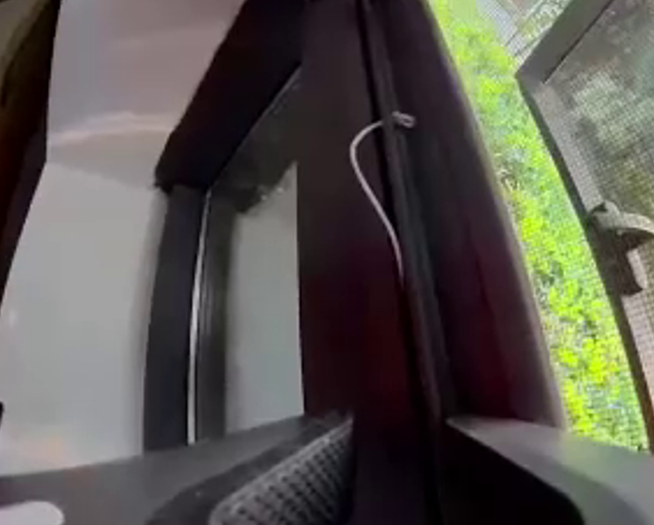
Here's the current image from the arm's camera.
From where the picture was taken, point (625,110) is about 32.7 centimetres away.
From where the picture was taken, point (402,351) is about 11.6 centimetres away.
From where the picture was taken, point (91,210) is about 69.5 centimetres away.
